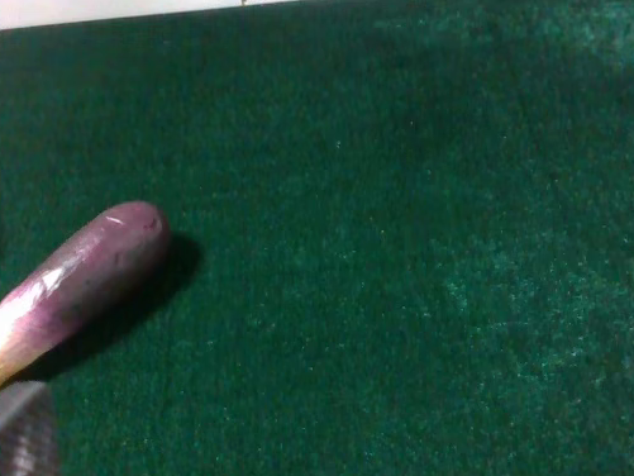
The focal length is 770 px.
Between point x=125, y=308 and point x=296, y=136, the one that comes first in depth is point x=125, y=308.
